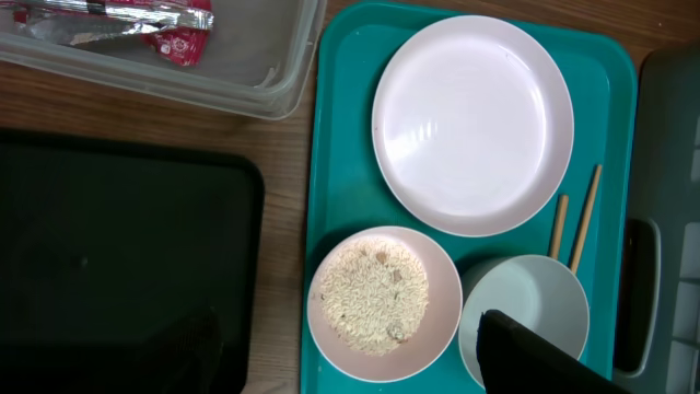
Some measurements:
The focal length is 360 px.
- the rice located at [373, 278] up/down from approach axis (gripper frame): down: 11.9 cm
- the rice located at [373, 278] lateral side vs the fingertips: right
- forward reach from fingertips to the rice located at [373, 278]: 16.6 cm
